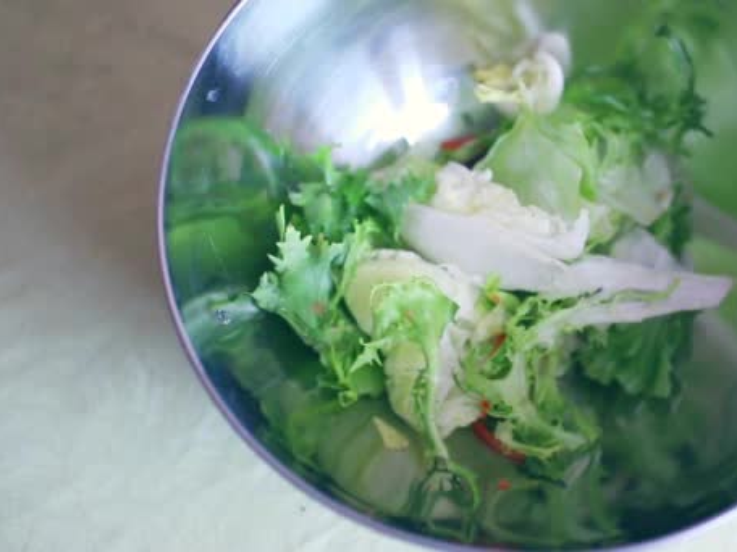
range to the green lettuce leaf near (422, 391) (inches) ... 14.8
